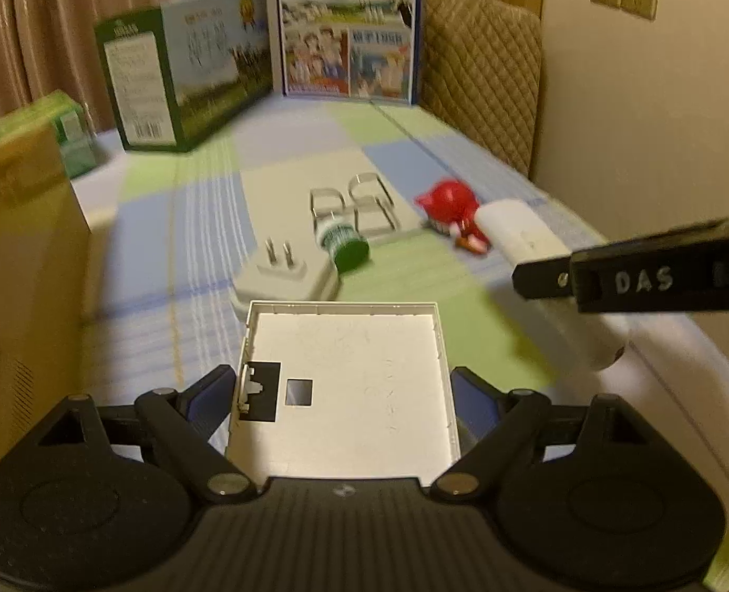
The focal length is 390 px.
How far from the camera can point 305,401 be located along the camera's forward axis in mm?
151

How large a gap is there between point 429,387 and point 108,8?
1.54m

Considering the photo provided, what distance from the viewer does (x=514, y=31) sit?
25.50 inches

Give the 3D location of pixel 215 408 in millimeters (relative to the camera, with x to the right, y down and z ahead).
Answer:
(-48, 38, 118)

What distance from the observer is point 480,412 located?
11.3 centimetres

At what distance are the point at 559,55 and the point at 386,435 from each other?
97.2 cm

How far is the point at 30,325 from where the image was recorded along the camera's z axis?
163mm

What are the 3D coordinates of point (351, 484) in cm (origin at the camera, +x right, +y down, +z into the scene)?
(-0.2, 3.3, 6.3)

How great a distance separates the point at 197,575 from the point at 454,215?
0.31 metres

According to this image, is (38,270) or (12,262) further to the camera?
(38,270)

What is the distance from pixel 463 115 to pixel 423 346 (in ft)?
2.34

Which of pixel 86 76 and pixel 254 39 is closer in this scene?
pixel 254 39

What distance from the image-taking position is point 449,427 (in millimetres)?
144

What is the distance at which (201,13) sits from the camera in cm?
37.4

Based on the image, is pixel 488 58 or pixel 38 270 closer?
pixel 38 270

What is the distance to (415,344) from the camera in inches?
6.62

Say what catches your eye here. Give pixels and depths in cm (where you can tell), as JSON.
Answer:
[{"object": "brown cardboard box", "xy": [2, 278]}, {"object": "white square plastic cover", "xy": [348, 378], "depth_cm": 15.8}]

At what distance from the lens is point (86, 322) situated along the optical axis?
254mm
